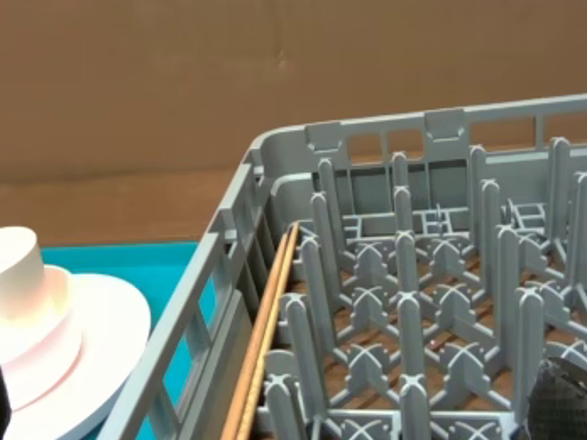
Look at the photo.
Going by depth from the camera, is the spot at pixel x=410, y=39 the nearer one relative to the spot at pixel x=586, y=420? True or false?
False

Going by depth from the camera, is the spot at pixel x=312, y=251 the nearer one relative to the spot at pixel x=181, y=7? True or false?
True

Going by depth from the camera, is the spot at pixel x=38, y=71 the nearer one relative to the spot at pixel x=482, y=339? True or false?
False

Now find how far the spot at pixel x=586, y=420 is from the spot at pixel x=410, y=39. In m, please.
Straight-line distance, the spot at pixel x=410, y=39 to the spot at pixel x=586, y=420: 0.53 m.

